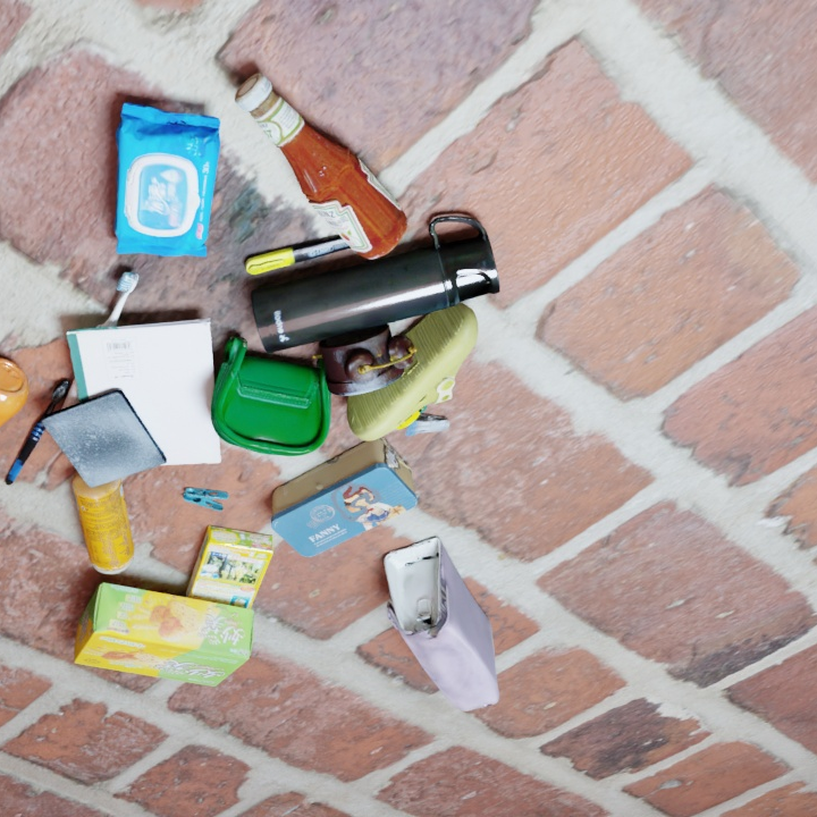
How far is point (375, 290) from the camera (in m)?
1.02
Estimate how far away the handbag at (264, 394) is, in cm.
112.0
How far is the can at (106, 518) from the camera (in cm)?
126.9
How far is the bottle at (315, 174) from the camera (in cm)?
95.8
